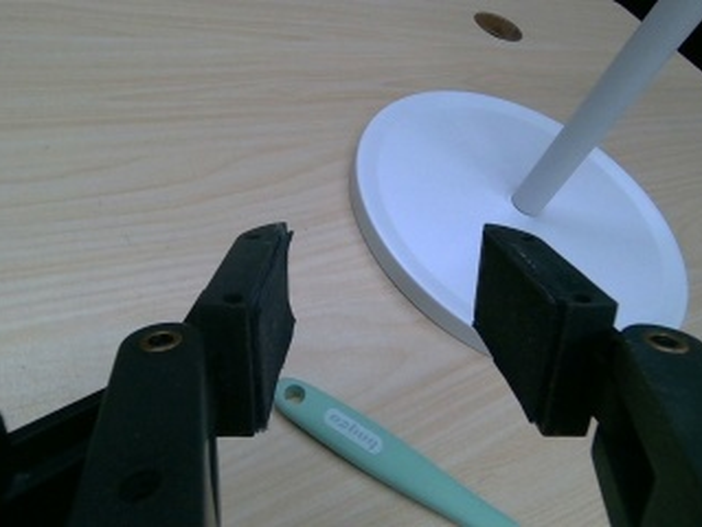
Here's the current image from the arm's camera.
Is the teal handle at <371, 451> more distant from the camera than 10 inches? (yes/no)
no
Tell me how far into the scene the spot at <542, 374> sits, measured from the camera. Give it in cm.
It's 8.3 centimeters away.
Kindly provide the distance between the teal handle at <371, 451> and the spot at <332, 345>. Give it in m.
About 0.048 meters apart.
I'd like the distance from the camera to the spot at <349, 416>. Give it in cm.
I'd estimate 18.2 centimeters.
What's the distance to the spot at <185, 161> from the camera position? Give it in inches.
Estimated at 9.7 inches.
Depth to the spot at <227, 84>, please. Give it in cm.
29.2 centimeters.
